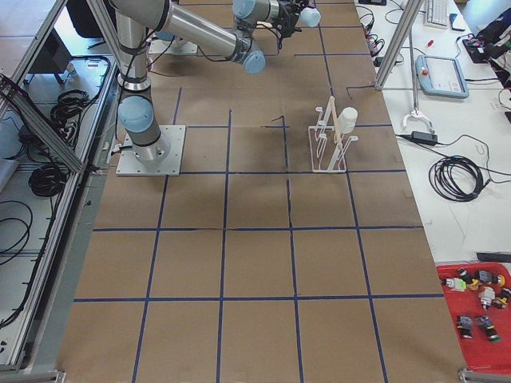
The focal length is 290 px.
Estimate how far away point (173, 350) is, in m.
0.875
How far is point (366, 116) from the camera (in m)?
1.317
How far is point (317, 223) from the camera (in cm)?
106.8
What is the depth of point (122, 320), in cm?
91.8
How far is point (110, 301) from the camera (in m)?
0.947
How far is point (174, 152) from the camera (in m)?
1.218
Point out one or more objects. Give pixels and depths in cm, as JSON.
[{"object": "white ikea cup", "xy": [347, 120], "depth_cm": 112.0}, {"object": "white keyboard", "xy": [438, 17], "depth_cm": 176.6}, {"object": "white wire cup rack", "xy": [328, 147], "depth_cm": 123.7}, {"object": "red parts bin", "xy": [480, 353], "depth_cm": 92.1}, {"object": "black power adapter", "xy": [421, 137], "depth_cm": 133.4}, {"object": "coiled black cable", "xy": [457, 178], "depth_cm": 124.2}]
